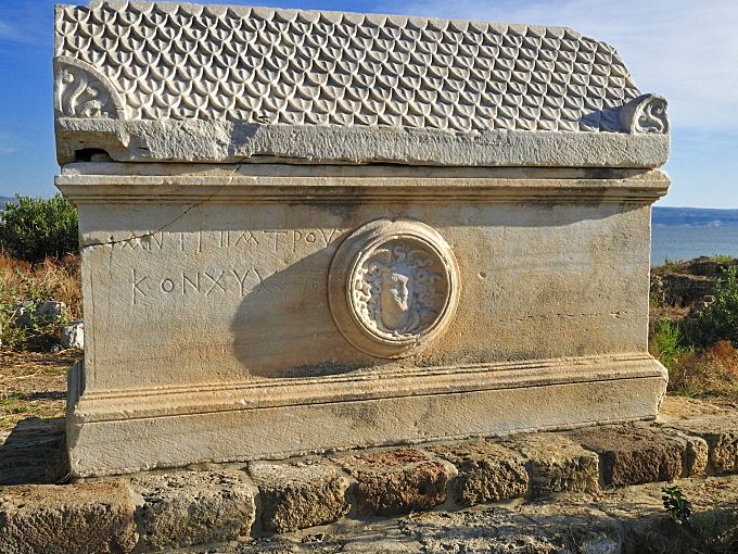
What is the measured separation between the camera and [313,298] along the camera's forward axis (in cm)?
326

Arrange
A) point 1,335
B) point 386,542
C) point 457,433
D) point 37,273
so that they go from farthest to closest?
1. point 37,273
2. point 1,335
3. point 457,433
4. point 386,542

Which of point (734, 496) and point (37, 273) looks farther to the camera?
point (37, 273)

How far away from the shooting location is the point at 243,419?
10.3 feet

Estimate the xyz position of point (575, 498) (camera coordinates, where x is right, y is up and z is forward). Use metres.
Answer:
(0.86, -0.92, 3.26)

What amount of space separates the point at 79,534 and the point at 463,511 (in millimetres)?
1439

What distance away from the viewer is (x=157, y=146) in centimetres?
298

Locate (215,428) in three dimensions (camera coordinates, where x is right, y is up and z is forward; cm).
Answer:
(-61, -60, 311)

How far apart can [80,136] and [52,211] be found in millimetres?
11338

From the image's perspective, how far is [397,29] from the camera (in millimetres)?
3568

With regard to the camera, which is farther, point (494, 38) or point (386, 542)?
point (494, 38)

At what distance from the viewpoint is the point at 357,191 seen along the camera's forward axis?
10.6 feet

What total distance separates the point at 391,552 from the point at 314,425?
671 millimetres

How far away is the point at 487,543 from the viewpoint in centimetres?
284

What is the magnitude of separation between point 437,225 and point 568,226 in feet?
2.14

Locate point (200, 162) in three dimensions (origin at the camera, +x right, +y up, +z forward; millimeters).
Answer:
(-648, 440, 3042)

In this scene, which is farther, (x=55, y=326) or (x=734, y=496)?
(x=55, y=326)

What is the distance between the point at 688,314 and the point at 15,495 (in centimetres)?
960

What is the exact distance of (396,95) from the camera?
338cm

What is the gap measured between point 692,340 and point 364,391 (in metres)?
6.10

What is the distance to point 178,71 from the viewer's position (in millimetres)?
3153

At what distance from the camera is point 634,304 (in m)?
3.76

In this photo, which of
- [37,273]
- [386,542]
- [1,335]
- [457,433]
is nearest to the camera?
[386,542]
